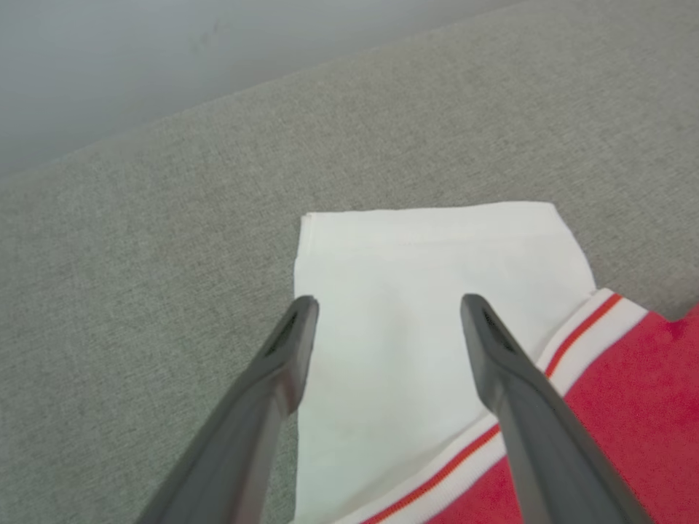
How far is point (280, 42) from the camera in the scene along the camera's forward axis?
42.0cm

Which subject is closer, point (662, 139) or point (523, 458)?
point (523, 458)

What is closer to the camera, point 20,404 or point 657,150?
point 20,404

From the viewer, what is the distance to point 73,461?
0.429ft

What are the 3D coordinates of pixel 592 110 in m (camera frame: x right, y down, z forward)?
(0.136, -0.086, 0.188)

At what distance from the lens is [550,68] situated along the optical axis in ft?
0.664

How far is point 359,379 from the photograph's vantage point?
13.7 cm

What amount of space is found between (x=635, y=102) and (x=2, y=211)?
336 mm

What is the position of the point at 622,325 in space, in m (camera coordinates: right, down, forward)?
(0.111, 0.026, 0.132)

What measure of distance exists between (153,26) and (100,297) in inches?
12.69

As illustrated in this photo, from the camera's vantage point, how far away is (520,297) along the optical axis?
145mm

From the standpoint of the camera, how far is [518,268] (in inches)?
5.91

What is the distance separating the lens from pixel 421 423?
130mm

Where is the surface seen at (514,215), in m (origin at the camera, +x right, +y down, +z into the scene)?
(0.078, -0.022, 0.161)

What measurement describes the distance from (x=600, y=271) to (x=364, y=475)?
0.135 meters

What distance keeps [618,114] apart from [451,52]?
103 millimetres

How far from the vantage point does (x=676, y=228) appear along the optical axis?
160mm

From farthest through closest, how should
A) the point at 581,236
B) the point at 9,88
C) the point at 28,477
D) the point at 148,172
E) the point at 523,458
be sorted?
the point at 9,88
the point at 148,172
the point at 581,236
the point at 28,477
the point at 523,458

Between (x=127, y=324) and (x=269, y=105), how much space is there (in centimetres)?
12.8

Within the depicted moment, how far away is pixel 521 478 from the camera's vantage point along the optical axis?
6.2cm

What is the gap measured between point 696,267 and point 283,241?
197 mm

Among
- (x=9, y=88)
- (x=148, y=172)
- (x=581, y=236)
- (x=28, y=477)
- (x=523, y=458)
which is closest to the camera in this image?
(x=523, y=458)
